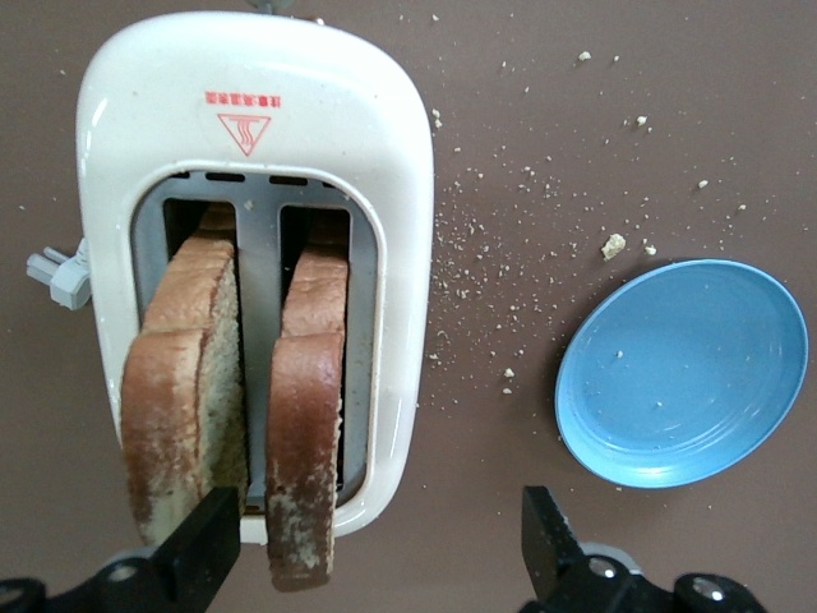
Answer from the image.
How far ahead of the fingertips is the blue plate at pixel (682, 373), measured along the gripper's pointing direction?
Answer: 23.2 centimetres.
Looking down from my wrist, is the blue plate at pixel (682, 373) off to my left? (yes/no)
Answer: No.
